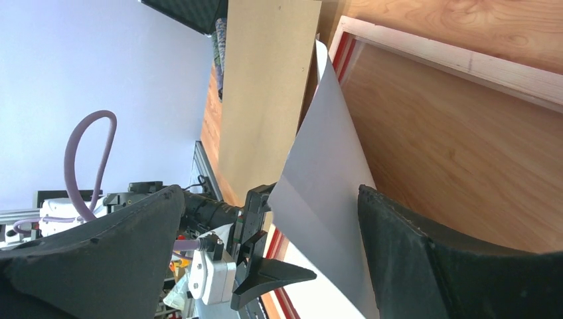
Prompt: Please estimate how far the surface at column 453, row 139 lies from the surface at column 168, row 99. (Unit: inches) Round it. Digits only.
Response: 36

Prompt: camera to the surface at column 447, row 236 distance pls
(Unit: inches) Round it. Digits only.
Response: 3

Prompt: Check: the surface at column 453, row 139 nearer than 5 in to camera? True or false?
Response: False

